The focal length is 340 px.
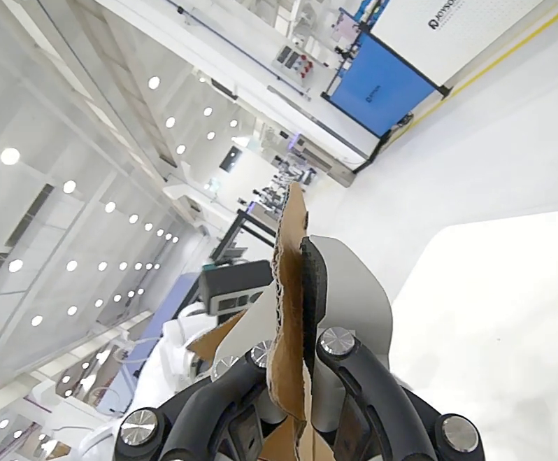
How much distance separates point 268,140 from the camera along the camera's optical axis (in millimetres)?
5579

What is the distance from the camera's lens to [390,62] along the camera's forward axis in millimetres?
3529

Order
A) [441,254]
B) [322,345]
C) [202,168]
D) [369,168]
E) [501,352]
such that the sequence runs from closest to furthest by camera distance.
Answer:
[322,345], [501,352], [441,254], [369,168], [202,168]

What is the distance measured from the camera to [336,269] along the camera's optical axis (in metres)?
0.10

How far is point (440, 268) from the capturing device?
1.944 feet

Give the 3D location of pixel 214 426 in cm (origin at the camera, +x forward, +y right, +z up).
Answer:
(6.9, -1.5, -4.2)

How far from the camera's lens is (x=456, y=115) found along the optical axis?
294.1cm

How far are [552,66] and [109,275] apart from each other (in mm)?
6561

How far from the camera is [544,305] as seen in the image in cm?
34.5

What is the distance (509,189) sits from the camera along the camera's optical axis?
165.2 cm

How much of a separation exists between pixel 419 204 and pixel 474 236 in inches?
85.07

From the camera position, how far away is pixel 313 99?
161.04 inches

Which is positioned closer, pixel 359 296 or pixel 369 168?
pixel 359 296

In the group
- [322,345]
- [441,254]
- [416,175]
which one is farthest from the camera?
[416,175]

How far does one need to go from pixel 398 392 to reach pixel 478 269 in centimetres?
50.5

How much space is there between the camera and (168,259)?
629.1 cm

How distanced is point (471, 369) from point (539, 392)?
0.10m

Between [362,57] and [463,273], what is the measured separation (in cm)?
370.0

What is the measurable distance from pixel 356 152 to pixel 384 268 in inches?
84.64

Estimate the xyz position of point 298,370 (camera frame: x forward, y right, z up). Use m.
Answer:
(0.094, 0.004, -0.041)

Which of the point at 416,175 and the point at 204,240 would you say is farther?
the point at 204,240

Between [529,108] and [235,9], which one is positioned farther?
[235,9]

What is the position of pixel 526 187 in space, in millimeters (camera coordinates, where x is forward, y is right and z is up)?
(1540, 1187, 212)
